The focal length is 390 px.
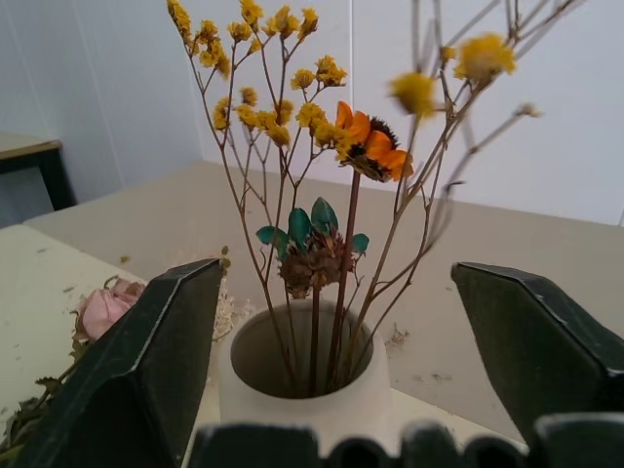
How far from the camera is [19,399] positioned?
311 mm

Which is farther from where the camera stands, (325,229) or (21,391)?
(21,391)

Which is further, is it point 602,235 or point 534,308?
point 602,235

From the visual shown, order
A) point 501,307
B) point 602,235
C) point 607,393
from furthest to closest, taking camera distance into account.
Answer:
point 602,235 → point 501,307 → point 607,393

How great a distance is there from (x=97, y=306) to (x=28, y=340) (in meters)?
0.166

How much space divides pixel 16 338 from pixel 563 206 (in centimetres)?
69.4

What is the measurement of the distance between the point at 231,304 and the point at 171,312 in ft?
1.129

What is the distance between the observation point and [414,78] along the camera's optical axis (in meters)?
0.114

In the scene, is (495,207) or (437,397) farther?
(495,207)

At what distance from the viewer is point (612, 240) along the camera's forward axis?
0.498m

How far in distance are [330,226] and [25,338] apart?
38.4 cm

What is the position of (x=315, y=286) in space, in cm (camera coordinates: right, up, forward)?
(0.3, -2.2, 16.4)

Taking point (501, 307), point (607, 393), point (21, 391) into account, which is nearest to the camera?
point (607, 393)

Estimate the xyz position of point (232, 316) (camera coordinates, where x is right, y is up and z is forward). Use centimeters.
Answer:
(-7.5, -8.3, 38.4)

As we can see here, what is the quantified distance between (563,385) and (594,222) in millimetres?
612

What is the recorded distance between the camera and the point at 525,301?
2.90 inches

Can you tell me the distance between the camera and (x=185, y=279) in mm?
79

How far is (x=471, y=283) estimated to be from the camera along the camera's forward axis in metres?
0.095

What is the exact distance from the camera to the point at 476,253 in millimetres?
481

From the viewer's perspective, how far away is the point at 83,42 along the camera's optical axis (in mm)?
971

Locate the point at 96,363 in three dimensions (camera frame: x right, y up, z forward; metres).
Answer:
(-0.033, -0.020, 0.059)

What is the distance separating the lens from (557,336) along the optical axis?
0.216ft

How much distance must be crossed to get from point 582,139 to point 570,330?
550 millimetres
